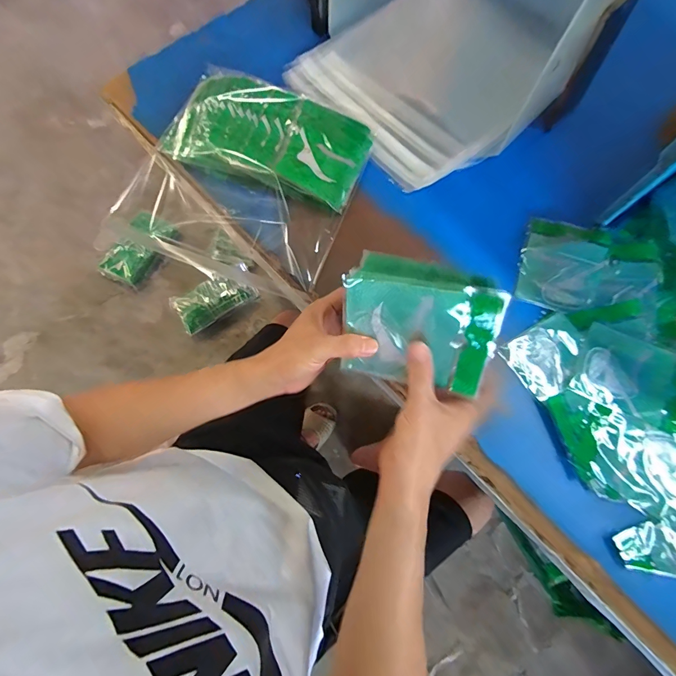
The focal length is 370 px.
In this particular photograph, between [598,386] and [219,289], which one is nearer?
[598,386]

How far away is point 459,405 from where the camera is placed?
1.173 feet

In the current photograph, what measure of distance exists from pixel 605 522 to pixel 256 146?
0.65 m

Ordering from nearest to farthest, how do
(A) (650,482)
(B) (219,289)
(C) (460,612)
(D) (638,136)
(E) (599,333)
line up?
(A) (650,482)
(E) (599,333)
(D) (638,136)
(C) (460,612)
(B) (219,289)

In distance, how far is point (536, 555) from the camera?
0.78 m

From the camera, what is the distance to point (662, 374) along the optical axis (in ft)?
1.50

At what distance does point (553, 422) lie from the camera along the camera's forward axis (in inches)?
17.58

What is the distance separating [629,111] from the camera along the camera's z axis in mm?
594

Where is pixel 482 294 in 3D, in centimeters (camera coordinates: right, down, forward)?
(12.2, -3.6, 31.1)

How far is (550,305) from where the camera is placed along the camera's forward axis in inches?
19.82

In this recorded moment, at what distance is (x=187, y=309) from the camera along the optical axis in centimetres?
124.8

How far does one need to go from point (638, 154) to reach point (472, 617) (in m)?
1.14

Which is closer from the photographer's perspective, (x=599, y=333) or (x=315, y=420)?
(x=599, y=333)

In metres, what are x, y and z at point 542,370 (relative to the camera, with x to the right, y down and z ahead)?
(0.262, 0.041, 0.471)

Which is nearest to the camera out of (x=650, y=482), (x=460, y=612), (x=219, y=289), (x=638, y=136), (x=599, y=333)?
(x=650, y=482)

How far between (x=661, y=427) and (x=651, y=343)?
4.28 inches

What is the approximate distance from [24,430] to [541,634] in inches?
52.96

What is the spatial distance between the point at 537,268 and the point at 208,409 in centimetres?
47.1

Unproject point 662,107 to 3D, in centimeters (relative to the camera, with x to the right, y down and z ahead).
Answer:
(50.7, -36.0, 57.6)

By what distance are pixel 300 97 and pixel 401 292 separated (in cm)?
39.7

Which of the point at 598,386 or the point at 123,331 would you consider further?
the point at 123,331

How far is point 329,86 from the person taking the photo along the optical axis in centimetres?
60.6

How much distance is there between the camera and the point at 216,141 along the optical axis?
1.705 ft
